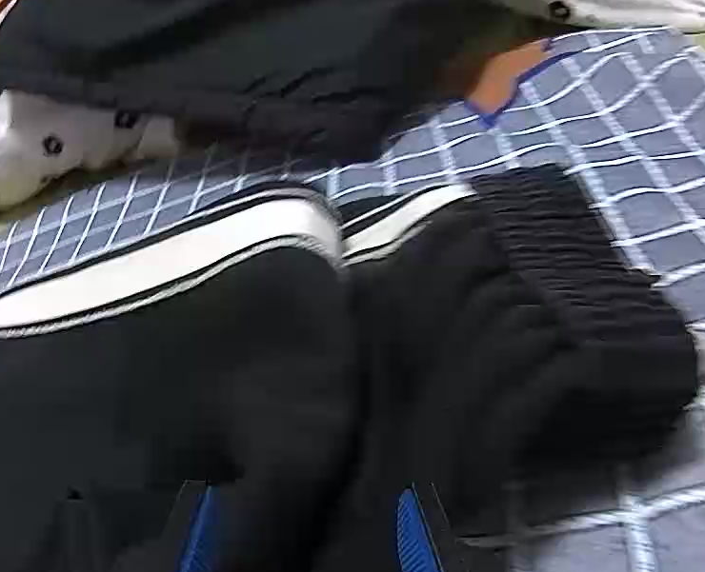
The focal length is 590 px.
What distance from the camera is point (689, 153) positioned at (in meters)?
0.334

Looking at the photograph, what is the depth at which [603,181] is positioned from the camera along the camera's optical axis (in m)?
0.337

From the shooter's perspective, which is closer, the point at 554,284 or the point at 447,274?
the point at 554,284

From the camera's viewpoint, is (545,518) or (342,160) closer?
(545,518)

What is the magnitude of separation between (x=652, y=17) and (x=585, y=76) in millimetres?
209

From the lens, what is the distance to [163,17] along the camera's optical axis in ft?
1.533

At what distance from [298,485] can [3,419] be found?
0.559 ft

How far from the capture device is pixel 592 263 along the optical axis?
0.663 feet

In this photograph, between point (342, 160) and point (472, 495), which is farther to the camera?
point (342, 160)

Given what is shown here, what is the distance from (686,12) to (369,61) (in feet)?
1.253

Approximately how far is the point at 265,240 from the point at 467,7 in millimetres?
328

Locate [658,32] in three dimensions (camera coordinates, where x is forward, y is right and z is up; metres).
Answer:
(0.445, 0.278, 0.234)

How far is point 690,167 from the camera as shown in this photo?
0.321m

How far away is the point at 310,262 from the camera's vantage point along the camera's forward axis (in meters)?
0.243

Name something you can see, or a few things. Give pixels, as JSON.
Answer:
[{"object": "pants", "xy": [145, 407]}]

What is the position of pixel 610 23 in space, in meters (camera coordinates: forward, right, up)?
(0.544, 0.278, 0.287)

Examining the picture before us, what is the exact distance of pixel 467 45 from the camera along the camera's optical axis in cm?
50.5

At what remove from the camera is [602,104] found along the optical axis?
1.324 feet
